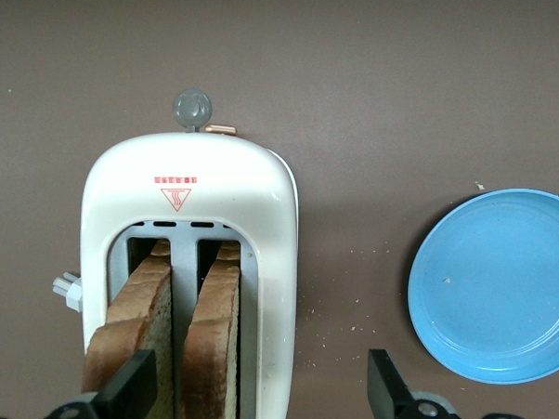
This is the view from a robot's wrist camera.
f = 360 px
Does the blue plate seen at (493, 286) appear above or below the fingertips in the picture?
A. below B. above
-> B
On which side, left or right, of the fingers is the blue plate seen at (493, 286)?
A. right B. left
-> A
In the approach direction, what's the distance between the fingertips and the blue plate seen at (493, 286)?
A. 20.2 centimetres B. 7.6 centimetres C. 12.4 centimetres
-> A
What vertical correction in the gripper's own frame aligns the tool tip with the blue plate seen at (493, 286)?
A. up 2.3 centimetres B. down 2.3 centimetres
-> B
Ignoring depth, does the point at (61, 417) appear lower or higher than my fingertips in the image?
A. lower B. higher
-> A
